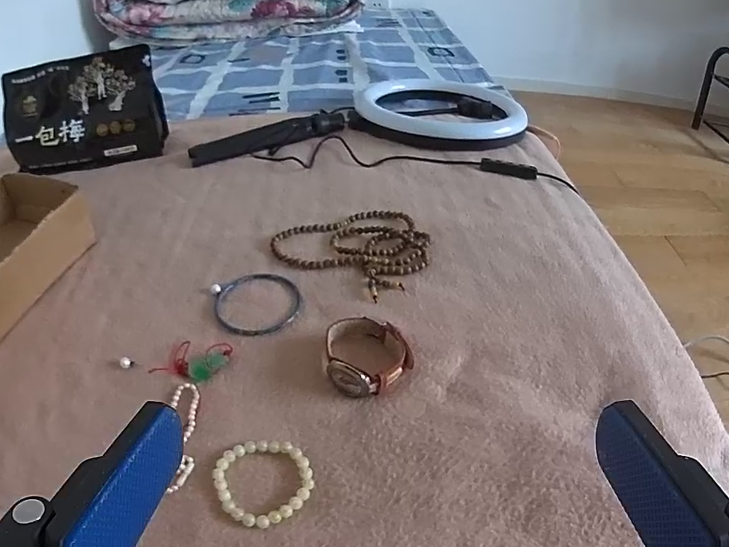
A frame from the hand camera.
Q: Which is farther out, the watch or the cardboard box at 11,223?
A: the cardboard box
Q: Set the gripper width for the watch: how wide is it?
A: 5.9 centimeters
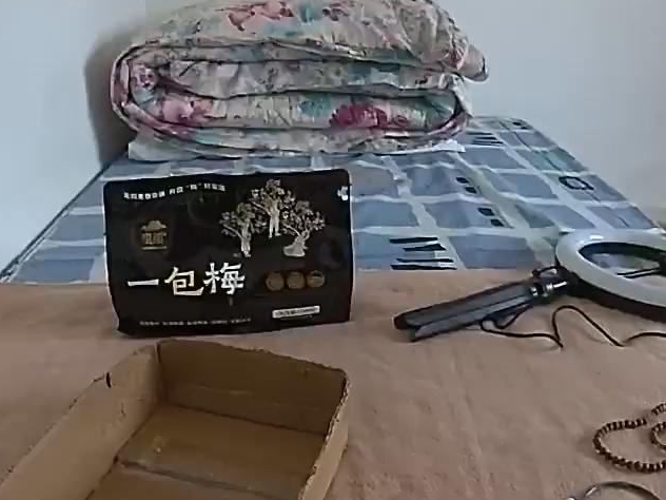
Q: Which is farther out, the cardboard box at 182,482 or the black packet?
A: the black packet
Q: Set the gripper width for the black packet: how wide is it?
A: 14.9 centimeters
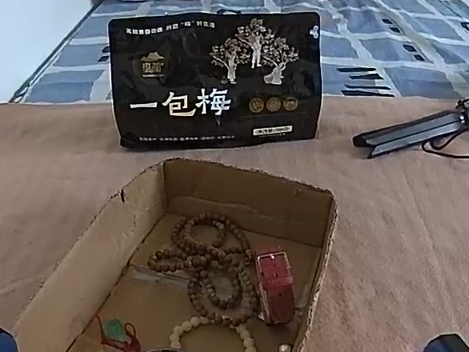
Q: Set the gripper width for the black snack bag: how wide is it?
A: 14.9 centimeters
